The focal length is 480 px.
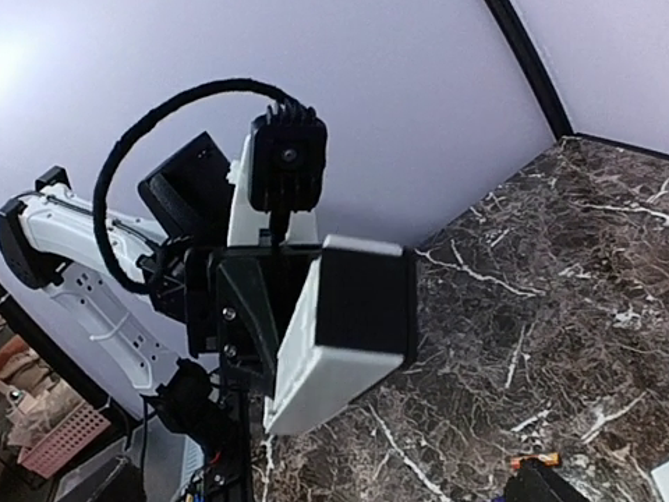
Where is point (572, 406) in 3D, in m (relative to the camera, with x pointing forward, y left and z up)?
(0.385, -0.217, -0.142)

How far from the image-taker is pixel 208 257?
25.3 cm

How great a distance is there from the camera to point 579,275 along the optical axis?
50.7 cm

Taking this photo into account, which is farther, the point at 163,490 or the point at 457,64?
the point at 457,64

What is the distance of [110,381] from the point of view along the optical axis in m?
0.819

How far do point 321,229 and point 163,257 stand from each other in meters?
0.454

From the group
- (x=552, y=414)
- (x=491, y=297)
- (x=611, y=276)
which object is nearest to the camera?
(x=552, y=414)

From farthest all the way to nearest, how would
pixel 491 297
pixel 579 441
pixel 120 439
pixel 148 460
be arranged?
pixel 120 439 → pixel 148 460 → pixel 491 297 → pixel 579 441

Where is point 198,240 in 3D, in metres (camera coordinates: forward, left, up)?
(0.318, 0.093, 0.007)

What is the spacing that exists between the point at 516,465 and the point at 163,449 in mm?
596

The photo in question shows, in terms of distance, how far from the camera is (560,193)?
25.73 inches

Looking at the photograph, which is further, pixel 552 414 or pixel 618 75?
pixel 618 75

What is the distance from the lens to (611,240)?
20.19 inches

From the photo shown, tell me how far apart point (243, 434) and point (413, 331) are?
0.616 m

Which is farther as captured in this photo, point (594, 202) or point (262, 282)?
point (594, 202)

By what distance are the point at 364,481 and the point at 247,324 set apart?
332 millimetres

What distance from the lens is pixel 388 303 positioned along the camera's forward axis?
103 mm

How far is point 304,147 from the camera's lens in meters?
0.226

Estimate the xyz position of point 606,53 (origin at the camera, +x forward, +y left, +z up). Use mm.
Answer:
(578, -398, 285)

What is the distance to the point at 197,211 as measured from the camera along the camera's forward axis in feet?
1.014

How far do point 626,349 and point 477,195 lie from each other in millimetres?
483

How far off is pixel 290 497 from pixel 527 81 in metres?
0.770

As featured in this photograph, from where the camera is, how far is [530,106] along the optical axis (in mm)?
802
